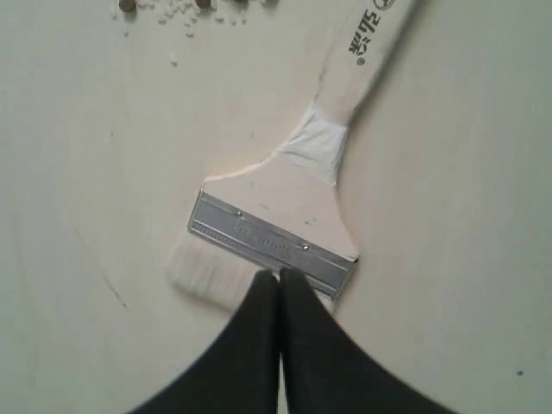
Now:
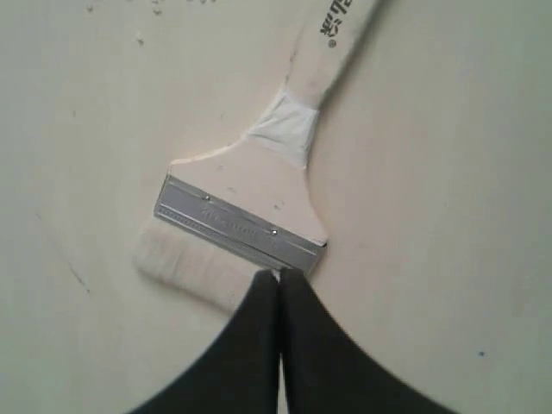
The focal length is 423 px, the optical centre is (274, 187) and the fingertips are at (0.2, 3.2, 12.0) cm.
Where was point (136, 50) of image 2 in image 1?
[169, 71]
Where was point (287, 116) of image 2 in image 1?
[317, 133]
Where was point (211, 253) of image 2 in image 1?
[243, 268]
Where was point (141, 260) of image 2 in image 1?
[175, 276]
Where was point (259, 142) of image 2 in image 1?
[289, 159]
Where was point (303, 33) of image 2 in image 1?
[331, 52]
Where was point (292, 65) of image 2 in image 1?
[321, 84]
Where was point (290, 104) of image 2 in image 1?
[319, 122]
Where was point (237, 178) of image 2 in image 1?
[268, 194]
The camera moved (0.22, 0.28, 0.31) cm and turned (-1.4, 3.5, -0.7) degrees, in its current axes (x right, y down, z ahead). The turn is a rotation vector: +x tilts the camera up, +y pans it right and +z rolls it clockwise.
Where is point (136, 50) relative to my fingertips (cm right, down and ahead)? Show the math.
Same point in image 1: (169, 71)
Lens distortion: small
Corrected for the turn = (169, 71) rotated by (1.4, -3.5, 0.7) degrees = (142, 56)
Shift in x = 142 - 136 = 6 px, too small to triangulate
Estimated depth ~ 21.9 cm
Right of the camera ~ -7.0 cm
Down from the camera ~ -7.0 cm
Offset = (right, down, depth) - fingertips = (-7.0, -7.0, 21.9) - (0.2, 3.2, 12.0) = (-7.2, -10.2, 9.9) cm
If I closed now, would that point be between the fingertips? no
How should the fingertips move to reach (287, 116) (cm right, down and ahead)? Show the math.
Same point in image 1: (317, 133)
Lens distortion: small
Corrected for the turn = (317, 133) rotated by (1.4, -3.5, 0.7) degrees = (292, 123)
Shift in y = 123 - 116 = 7 px, too small to triangulate
Estimated depth ~ 20.0 cm
Right of the camera = (x - centre x) * depth / focal length = (287 - 274) * 20.0 / 423 = 0.6 cm
Down from the camera = (y - centre y) * depth / focal length = (116 - 187) * 20.0 / 423 = -3.4 cm
Offset = (right, down, depth) - fingertips = (0.6, -3.4, 20.0) - (0.2, 3.2, 12.0) = (0.4, -6.6, 8.0) cm
If I closed now, would that point be between the fingertips? no
